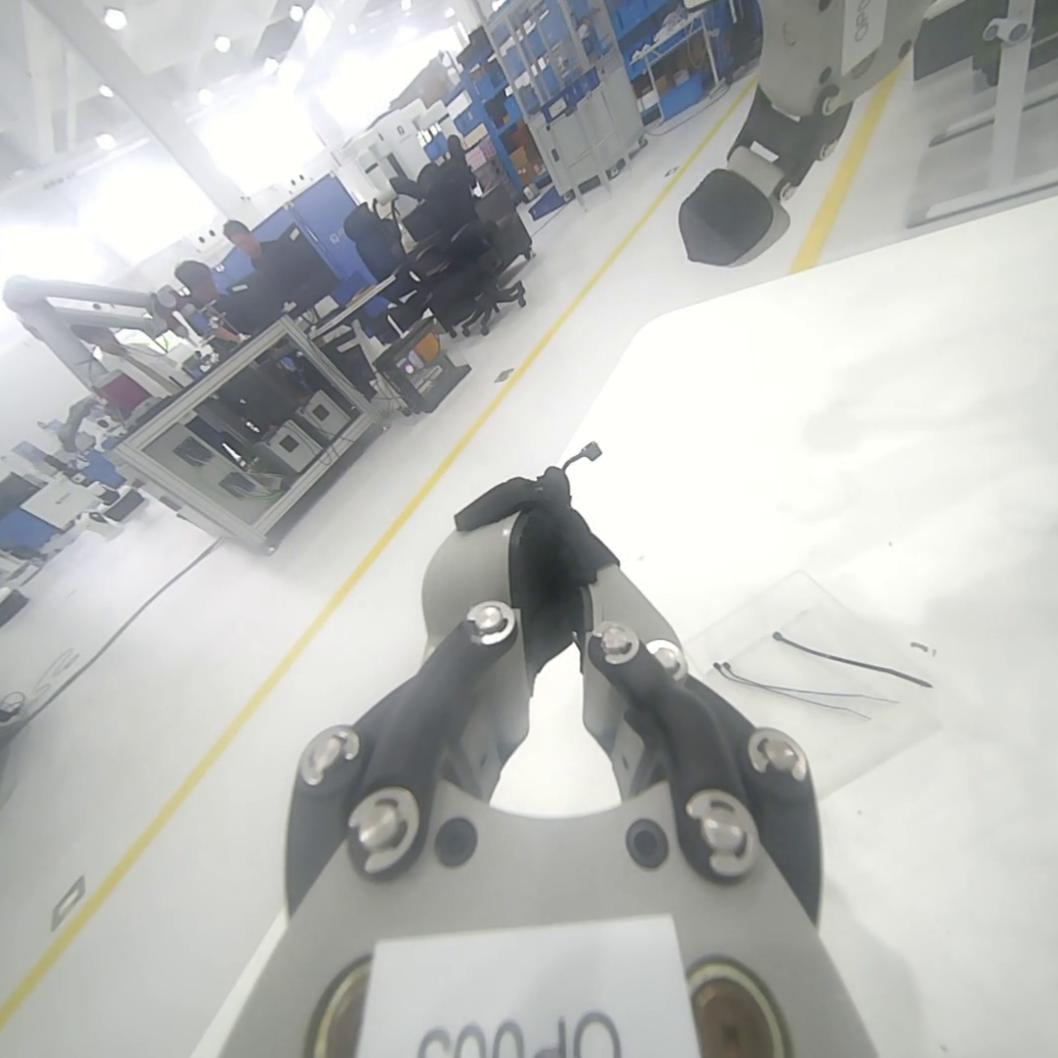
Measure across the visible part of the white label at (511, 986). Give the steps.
Physical size ~ 3.4 cm
Edge pixels: (370, 986), (685, 986)
Size in pixels = 685 - 370 = 315 px
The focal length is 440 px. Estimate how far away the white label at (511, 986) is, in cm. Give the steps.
Depth = focal length * physical size / size in pixels = 440 * 3.4 / 315 = 4.7 cm
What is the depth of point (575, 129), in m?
4.66
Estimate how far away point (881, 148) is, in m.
2.24
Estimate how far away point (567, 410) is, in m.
2.10
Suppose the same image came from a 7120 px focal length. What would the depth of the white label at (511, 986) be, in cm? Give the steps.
Depth = focal length * physical size / size in pixels = 7120 * 3.4 / 315 = 76.9 cm
